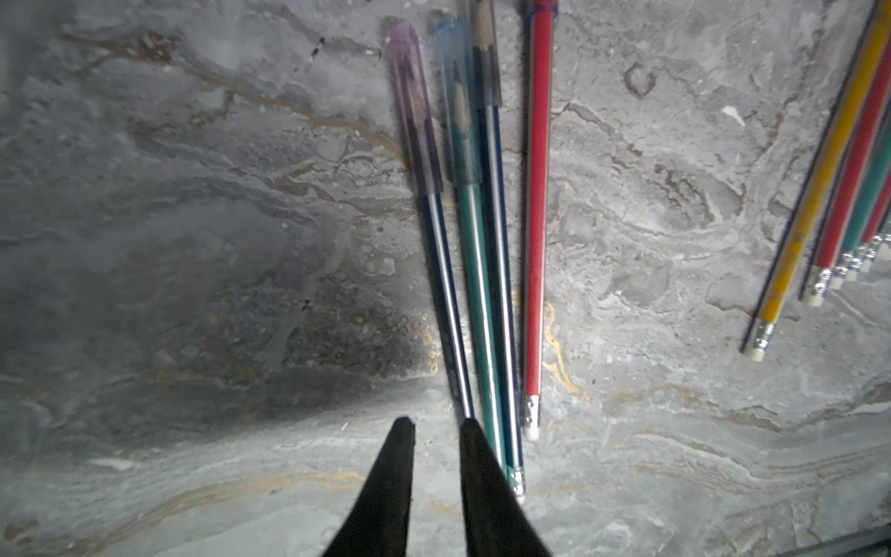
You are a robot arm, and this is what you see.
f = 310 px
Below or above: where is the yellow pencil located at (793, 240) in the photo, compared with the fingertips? above
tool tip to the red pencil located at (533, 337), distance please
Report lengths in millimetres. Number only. 54
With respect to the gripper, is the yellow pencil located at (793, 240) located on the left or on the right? right
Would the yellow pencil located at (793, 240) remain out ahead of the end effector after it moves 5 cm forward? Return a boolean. true
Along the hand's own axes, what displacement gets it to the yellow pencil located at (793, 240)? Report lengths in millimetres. right: 171, up: 30 and forward: 75
